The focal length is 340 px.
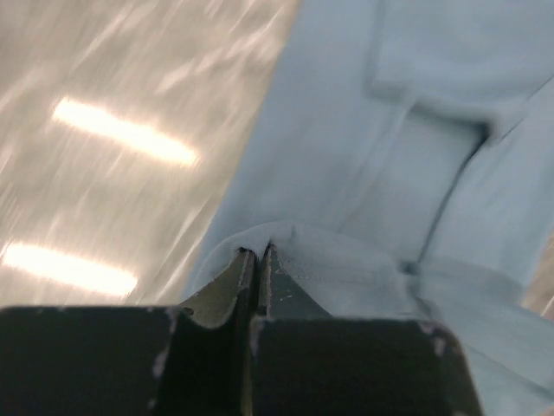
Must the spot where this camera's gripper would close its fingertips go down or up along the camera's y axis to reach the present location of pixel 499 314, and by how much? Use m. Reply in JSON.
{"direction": "down", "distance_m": 0.067}

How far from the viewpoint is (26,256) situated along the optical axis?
8.10 inches

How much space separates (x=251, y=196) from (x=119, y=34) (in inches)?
5.24

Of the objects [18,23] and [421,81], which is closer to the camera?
[18,23]

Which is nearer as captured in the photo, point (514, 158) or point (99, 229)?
point (99, 229)

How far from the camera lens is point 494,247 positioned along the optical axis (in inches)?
11.09

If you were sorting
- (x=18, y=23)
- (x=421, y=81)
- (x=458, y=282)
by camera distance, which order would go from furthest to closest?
(x=458, y=282)
(x=421, y=81)
(x=18, y=23)

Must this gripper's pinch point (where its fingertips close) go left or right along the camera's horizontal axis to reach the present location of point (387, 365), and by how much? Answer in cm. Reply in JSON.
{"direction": "right", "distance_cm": 1.6}

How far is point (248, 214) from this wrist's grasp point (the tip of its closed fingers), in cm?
9.1

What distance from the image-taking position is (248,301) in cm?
8.8

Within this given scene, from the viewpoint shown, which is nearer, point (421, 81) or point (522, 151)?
point (421, 81)

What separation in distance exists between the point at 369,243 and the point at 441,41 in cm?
16.7

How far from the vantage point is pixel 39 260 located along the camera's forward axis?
208 mm

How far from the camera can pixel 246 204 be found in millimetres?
237

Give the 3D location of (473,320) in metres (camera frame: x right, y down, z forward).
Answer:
(0.159, 0.088, 0.270)

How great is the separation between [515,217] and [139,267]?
301 mm

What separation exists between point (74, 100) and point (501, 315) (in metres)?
0.352

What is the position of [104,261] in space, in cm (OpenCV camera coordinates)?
(-11.0, 3.3, 21.7)

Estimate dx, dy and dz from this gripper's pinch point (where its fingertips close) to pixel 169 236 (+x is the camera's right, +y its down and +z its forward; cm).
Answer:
(-6.5, 0.0, 7.7)

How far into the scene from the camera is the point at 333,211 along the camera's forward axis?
0.824ft

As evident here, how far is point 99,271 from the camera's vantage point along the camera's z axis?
0.216m

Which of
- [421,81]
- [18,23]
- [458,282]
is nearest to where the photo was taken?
[18,23]

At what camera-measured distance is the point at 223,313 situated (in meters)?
0.075

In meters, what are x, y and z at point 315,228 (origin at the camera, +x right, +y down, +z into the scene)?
(0.029, 0.013, 0.249)

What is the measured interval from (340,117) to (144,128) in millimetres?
137

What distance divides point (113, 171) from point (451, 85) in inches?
9.94

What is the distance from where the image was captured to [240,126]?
234 millimetres
